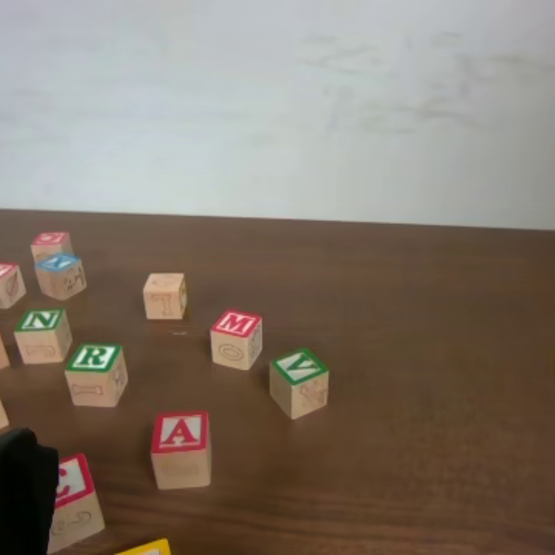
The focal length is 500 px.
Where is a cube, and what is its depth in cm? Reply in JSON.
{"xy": [299, 372], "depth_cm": 32.9}
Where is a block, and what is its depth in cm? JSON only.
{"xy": [179, 441], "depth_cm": 27.7}
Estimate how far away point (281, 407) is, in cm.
34.2
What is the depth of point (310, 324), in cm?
43.1
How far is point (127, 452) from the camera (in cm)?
31.0
